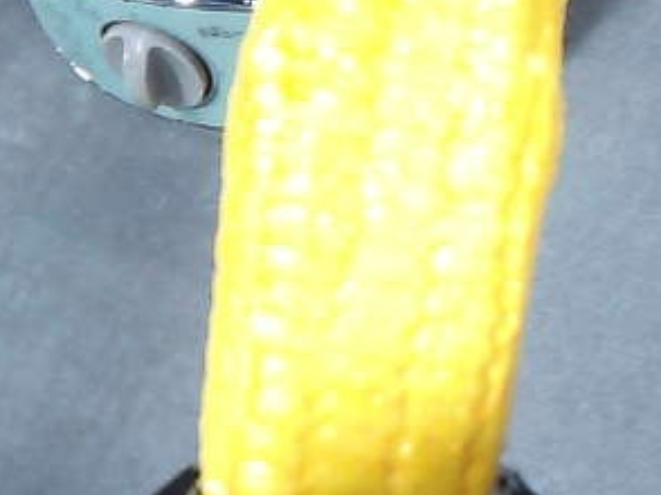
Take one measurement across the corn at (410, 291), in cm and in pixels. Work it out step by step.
Real span: about 3.5 cm
Edges: (214, 275), (527, 302)
Span in the image = sqrt((527 - 214)^2 + (302 - 275)^2) = 314 px
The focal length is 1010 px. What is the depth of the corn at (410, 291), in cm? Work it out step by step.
Depth = focal length * real span / span in the image = 1010 * 3.5 / 314 = 11.3 cm
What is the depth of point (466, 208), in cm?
10.8
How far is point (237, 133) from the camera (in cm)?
11.1
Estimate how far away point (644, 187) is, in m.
0.394
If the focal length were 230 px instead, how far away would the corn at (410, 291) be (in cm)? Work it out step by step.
Depth = focal length * real span / span in the image = 230 * 3.5 / 314 = 2.6 cm
